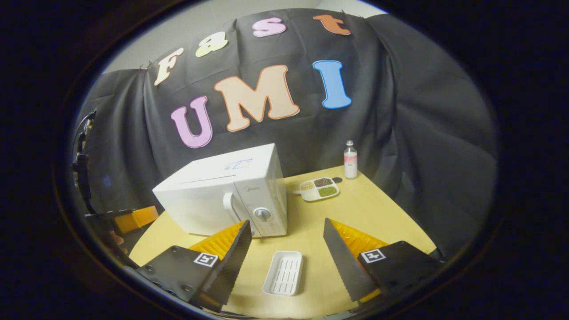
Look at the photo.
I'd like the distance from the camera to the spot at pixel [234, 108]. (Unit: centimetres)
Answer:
58.3 cm
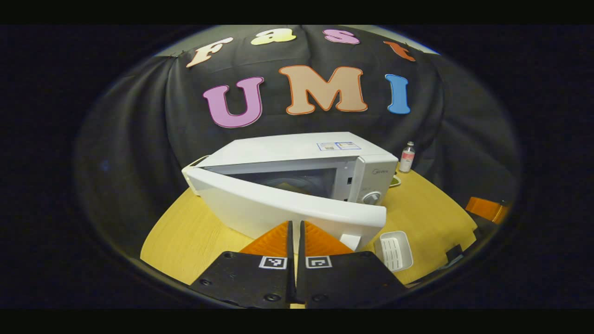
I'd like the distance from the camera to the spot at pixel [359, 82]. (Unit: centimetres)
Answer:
48.5 cm
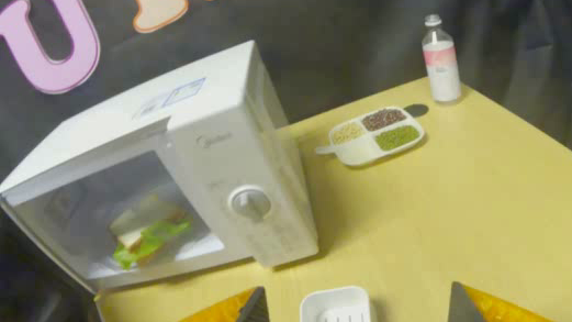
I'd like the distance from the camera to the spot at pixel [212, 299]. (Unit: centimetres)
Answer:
41.9 cm
